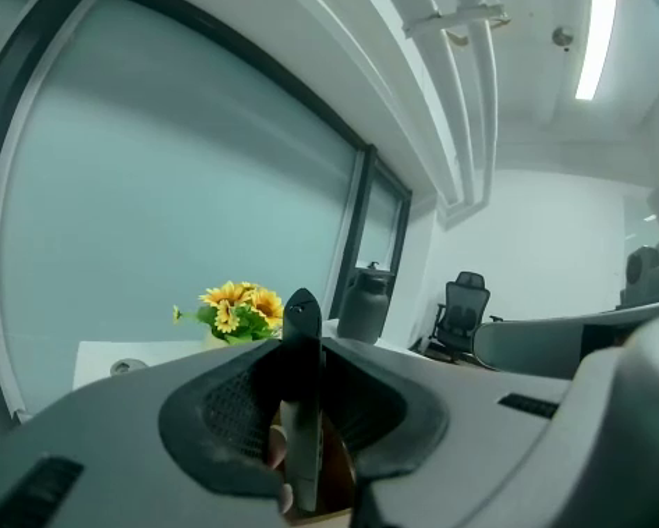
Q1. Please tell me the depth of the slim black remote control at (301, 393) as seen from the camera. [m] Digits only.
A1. 0.103

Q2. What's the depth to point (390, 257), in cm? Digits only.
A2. 199.9

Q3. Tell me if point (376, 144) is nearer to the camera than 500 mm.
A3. no

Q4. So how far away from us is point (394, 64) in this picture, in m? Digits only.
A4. 0.773

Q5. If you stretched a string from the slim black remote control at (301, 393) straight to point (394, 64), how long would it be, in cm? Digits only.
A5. 129.9

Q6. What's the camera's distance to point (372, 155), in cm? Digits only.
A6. 128.6

